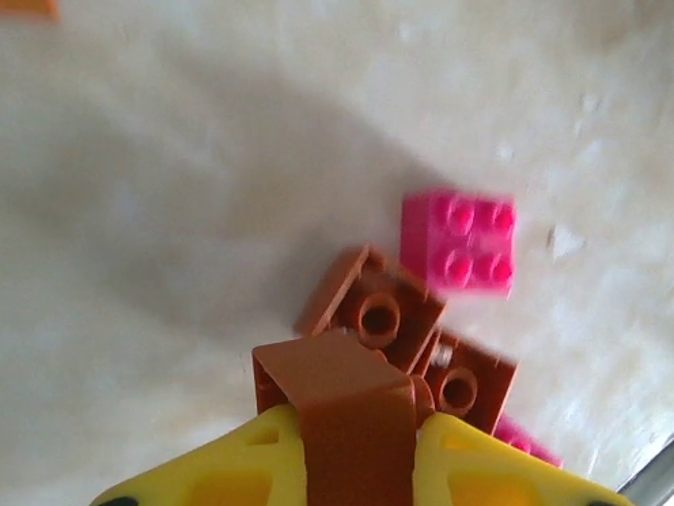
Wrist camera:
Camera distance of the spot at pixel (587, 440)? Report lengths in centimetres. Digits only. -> 20.5
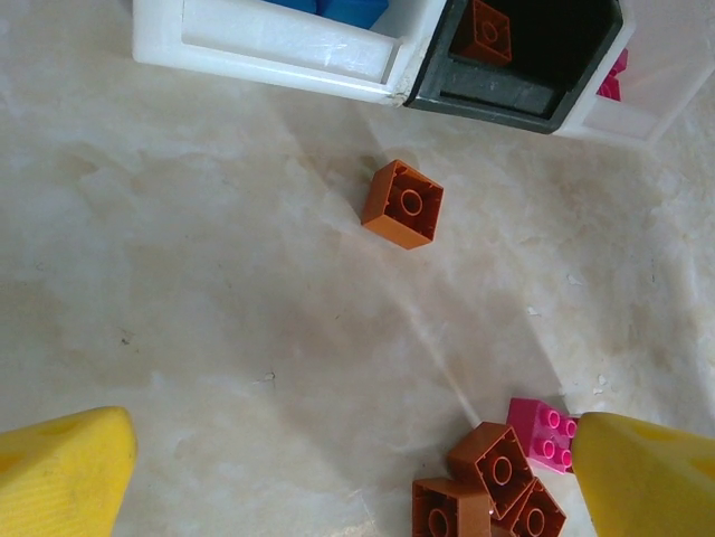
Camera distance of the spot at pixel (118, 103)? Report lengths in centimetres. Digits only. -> 17.4
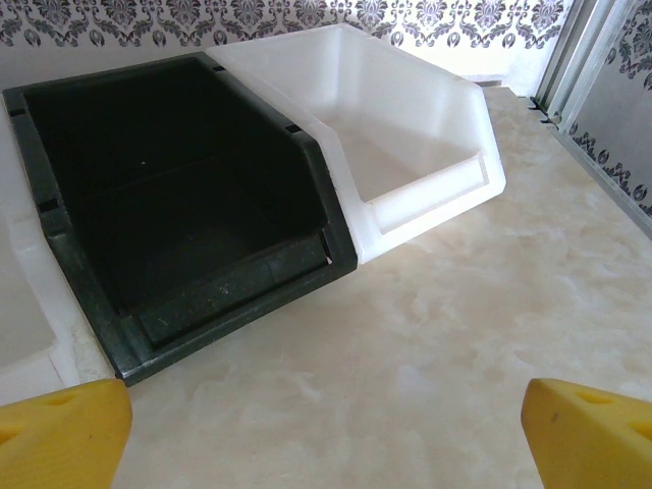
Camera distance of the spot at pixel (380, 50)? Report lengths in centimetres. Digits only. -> 29.3
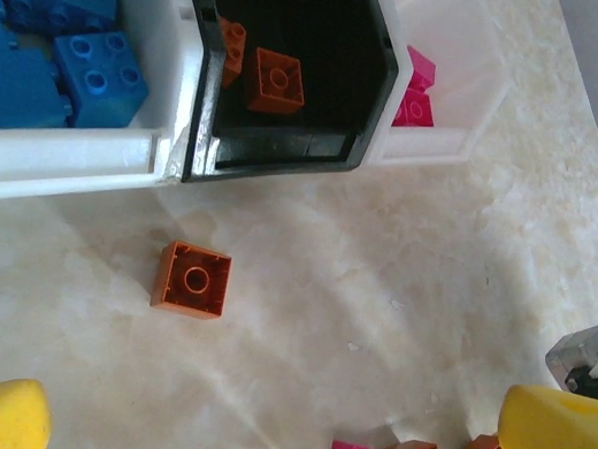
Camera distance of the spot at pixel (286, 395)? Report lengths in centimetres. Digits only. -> 25.7
